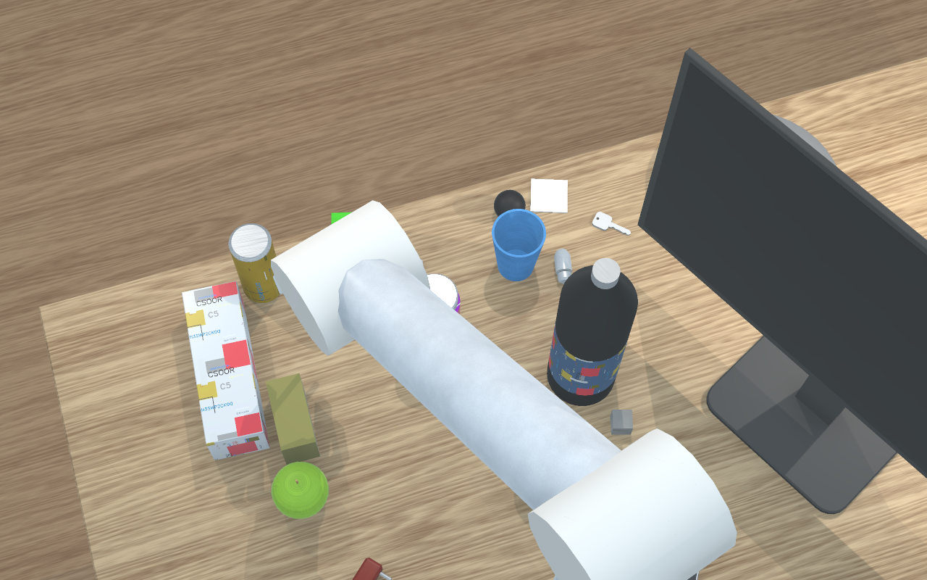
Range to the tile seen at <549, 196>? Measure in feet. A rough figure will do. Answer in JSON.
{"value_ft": 6}

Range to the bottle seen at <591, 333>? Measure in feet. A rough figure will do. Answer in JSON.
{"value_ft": 5}

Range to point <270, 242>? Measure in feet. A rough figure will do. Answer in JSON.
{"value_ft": 5}

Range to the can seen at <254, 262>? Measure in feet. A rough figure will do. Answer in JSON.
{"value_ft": 5}

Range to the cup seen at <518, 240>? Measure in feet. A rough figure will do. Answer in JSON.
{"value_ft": 6}

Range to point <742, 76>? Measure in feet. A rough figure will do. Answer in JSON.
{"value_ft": 9}

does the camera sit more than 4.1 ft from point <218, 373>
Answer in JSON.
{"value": true}

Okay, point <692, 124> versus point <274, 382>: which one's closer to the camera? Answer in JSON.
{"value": "point <692, 124>"}

